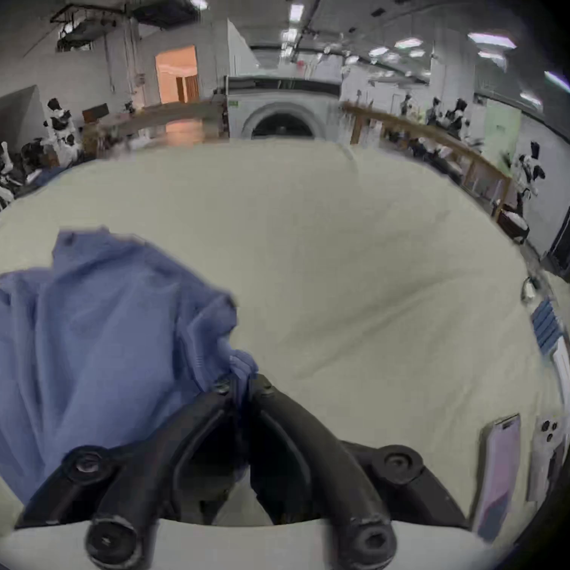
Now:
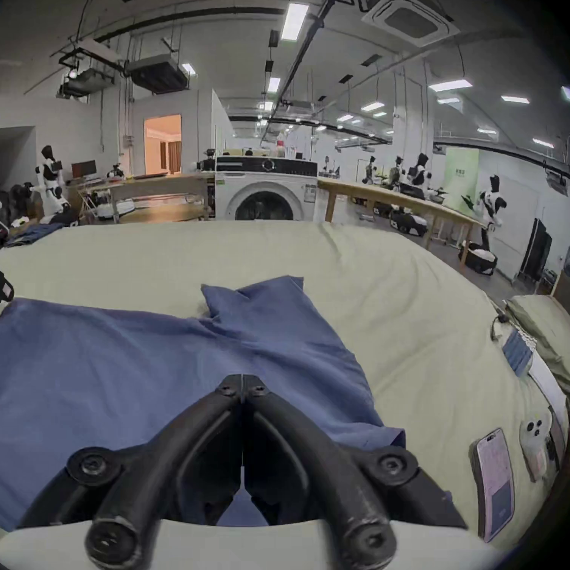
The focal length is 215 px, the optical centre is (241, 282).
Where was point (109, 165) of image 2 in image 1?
[121, 105]
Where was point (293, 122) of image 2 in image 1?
[321, 52]
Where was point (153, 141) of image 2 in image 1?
[168, 76]
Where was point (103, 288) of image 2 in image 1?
[95, 209]
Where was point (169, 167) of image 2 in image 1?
[188, 101]
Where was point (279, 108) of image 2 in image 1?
[304, 36]
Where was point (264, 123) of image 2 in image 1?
[289, 52]
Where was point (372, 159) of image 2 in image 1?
[408, 97]
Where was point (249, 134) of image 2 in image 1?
[273, 63]
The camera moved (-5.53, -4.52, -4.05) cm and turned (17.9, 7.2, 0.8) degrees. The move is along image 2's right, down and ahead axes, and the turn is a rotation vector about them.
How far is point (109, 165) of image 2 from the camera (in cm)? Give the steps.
Same point in image 1: (121, 105)
Lens distortion: too large to triangulate
Depth by eye ≈ 454.2 cm
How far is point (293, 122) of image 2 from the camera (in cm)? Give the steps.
Same point in image 1: (321, 52)
Lens distortion: too large to triangulate
Depth by eye ≈ 611.9 cm
